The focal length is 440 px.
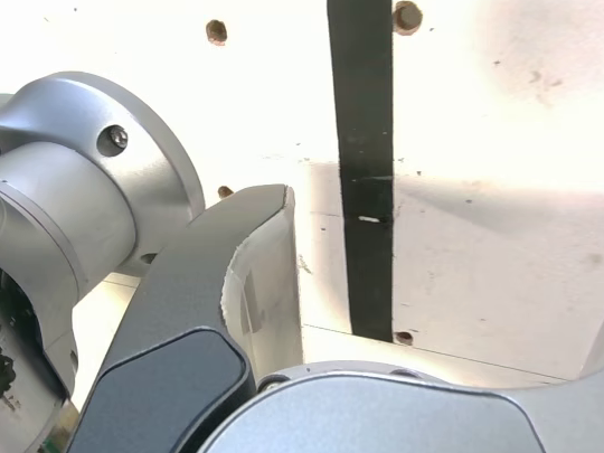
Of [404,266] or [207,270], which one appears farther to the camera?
[404,266]

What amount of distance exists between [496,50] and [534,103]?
19 millimetres

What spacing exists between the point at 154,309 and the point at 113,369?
1.3 cm

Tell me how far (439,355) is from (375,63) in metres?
0.134

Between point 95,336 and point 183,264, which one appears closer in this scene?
point 183,264

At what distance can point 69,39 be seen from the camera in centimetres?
17.7

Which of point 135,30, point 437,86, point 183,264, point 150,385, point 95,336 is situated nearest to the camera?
point 150,385

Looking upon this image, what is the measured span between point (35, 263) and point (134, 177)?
0.052 m

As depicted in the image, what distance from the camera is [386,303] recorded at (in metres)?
0.196

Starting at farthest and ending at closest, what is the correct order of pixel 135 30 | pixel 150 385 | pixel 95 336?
pixel 95 336 → pixel 135 30 → pixel 150 385

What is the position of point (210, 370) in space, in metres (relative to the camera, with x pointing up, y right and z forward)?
(-0.022, -0.014, 0.067)

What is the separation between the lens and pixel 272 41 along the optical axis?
0.148 metres

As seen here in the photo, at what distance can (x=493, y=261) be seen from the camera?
0.165m

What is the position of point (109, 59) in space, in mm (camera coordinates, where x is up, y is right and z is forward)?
(68, -79, 176)

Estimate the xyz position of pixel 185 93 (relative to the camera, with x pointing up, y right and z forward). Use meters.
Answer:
(0.053, -0.046, 0.172)

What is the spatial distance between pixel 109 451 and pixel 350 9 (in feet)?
0.425

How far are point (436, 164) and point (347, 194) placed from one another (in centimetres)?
3.6

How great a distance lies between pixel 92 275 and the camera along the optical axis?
17.7 cm

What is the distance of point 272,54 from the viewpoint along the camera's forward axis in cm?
15.0

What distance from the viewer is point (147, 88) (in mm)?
177

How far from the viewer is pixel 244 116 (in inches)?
6.63

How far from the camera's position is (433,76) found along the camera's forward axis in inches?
5.35

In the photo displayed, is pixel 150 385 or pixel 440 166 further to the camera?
pixel 440 166
